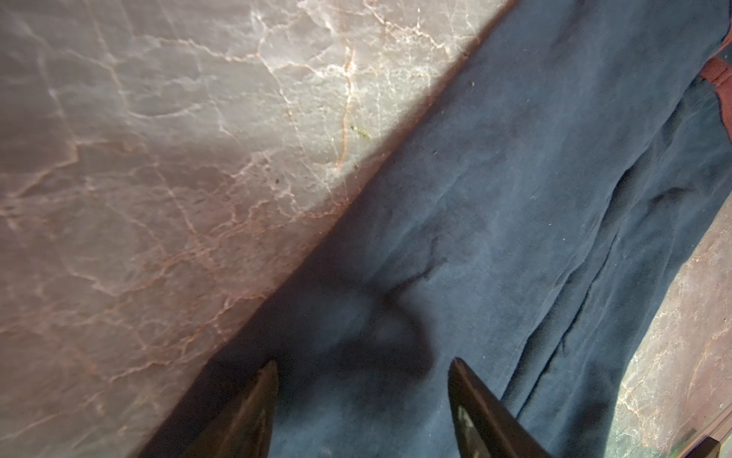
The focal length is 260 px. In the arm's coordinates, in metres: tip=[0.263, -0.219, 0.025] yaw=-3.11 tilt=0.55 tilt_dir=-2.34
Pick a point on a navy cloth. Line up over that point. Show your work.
Navy cloth: at (512, 244)
Spot straight below the gripper: (345, 351)
Gap right in the image ~ 0.088 m
Gap up in the image ~ 0.038 m
Image right, in the arm's axes = (cos(yaw), sin(yaw)) = (cos(-3.11), sin(-3.11)) = (-1.000, -0.032)
Image up, in the arm's axes = (-sin(yaw), cos(yaw)) = (0.032, -1.000)
Move = gap right * image right + gap up * image up = 0.088 * (-1.000, -0.032) + 0.038 * (0.032, -1.000) = (-0.087, -0.041) m
Target = tip + move = (0.263, -0.219) + (-0.087, -0.041) = (0.176, -0.260) m
Distance to move = sqrt((-0.087)**2 + (-0.041)**2) = 0.096 m
Lined up before moving (within 0.02 m)? 0.096 >= 0.02, so no
